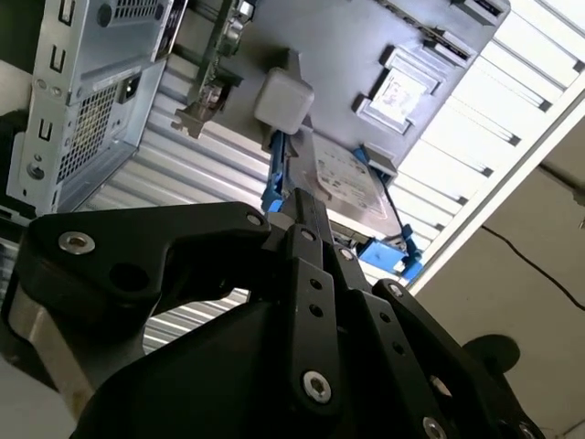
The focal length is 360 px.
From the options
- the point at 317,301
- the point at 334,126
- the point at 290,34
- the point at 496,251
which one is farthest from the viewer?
the point at 496,251

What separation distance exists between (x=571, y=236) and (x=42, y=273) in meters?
1.758

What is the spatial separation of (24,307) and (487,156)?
0.407 m

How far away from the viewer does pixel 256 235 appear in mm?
106

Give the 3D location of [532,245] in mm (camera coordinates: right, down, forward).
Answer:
(956, 106, 1423)

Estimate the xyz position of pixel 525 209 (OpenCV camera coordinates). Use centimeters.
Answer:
(86.7, -3.3, 133.1)

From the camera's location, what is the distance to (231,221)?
0.340ft

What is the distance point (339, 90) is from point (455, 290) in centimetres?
144.9

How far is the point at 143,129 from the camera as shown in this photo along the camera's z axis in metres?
0.349

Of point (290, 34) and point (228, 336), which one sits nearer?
point (228, 336)

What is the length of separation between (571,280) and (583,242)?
0.665ft

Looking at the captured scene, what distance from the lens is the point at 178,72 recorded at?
32.9 cm

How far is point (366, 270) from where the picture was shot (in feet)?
1.488

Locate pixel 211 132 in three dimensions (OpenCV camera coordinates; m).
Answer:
(-0.080, -0.086, 0.358)

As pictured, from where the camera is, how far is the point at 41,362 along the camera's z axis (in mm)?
73

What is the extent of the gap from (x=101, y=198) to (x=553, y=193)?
1.465 metres

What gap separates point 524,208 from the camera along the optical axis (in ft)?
4.357

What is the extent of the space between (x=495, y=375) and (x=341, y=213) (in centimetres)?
206.7

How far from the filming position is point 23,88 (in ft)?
0.608

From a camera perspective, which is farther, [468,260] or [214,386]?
[468,260]

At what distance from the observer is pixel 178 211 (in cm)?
9.7

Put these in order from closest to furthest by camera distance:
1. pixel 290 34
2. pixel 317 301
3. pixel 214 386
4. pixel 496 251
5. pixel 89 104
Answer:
pixel 214 386 < pixel 317 301 < pixel 89 104 < pixel 290 34 < pixel 496 251

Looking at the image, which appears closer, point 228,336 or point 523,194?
point 228,336
